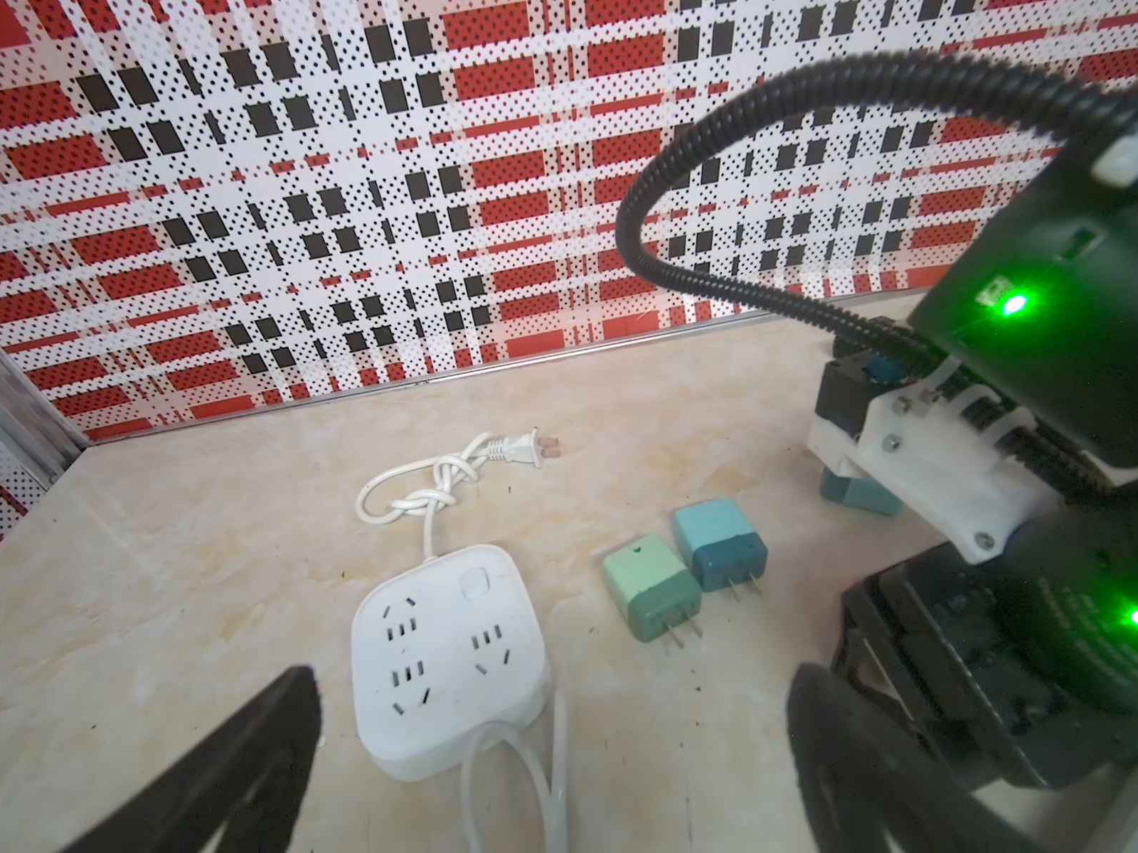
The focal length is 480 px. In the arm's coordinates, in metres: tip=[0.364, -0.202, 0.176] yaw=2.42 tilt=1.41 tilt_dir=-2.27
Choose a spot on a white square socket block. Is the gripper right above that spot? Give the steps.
White square socket block: at (449, 649)
Going straight down, the gripper lands: below the image
Gap right in the image: about -0.068 m
Gap up in the image: about 0.093 m
Image right, in the arm's axes = (cos(yaw), sin(yaw)) = (cos(2.42), sin(2.42)) = (-0.751, 0.661)
Image up, in the arm's axes = (-sin(yaw), cos(yaw)) = (-0.661, -0.751)
Move = gap right * image right + gap up * image up = -0.068 * (-0.751, 0.661) + 0.093 * (-0.661, -0.751) = (-0.010, -0.115) m
New position = tip + move = (0.364, -0.202) + (-0.010, -0.115) = (0.354, -0.317) m
Distance to move = sqrt((-0.010)^2 + (-0.115)^2) = 0.115 m
Lined up (within 0.02 m)? 0.115 >= 0.02, so no
